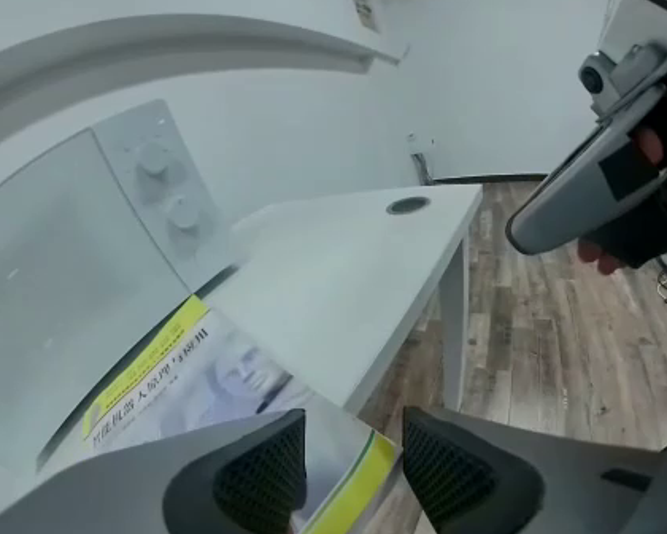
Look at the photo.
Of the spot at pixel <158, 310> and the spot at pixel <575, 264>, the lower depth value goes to the spot at pixel <158, 310>.
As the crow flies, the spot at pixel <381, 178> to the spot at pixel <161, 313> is 1945 mm.
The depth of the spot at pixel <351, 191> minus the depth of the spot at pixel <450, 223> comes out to 1319 mm.
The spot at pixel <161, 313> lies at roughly 267 mm from the camera.
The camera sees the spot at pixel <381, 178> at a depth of 1934 mm.
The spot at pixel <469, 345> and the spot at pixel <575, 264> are 876 mm apart.
